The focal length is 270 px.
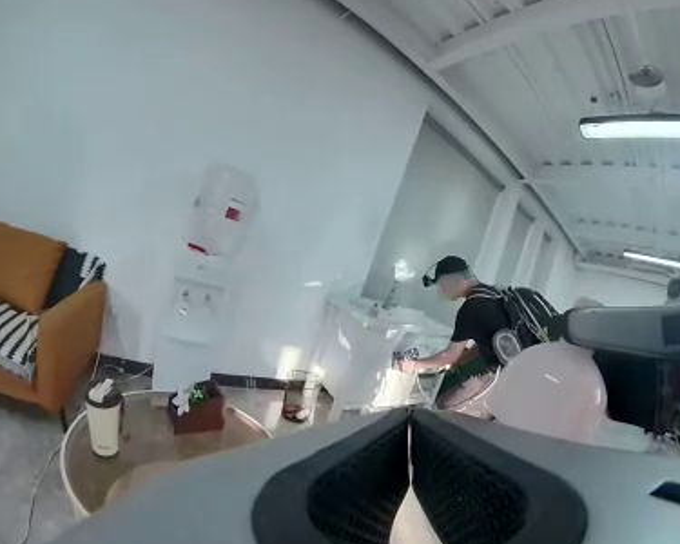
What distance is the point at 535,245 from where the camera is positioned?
3411 mm

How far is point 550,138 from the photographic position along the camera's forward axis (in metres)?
2.14

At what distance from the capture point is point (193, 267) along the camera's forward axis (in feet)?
4.36

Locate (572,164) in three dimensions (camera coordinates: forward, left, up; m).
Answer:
(2.307, -2.604, 1.307)

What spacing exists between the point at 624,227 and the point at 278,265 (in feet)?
16.27

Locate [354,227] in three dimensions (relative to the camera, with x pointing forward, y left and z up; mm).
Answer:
(2027, -102, 331)

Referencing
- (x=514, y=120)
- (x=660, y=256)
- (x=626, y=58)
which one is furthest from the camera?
(x=660, y=256)

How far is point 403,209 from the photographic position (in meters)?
2.38

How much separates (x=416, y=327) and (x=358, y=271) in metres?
0.62

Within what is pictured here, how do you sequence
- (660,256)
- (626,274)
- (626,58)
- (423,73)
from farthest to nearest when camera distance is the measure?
(626,274) > (660,256) > (423,73) > (626,58)

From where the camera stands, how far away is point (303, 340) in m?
2.01

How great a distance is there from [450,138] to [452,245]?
1.14m

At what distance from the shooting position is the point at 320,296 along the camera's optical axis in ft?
6.58

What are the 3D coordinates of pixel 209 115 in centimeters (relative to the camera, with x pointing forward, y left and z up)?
(148.2, 80.0, 90.5)

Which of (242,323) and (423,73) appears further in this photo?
(423,73)

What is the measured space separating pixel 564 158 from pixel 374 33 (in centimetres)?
243.7

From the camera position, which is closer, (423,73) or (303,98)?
(303,98)

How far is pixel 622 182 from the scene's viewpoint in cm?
198.3

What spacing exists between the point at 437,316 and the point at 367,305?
1.20 metres

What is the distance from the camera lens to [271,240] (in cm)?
178.9

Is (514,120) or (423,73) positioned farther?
(514,120)

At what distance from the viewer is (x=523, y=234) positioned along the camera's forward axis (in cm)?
341.8

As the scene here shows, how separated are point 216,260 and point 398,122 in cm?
167.4
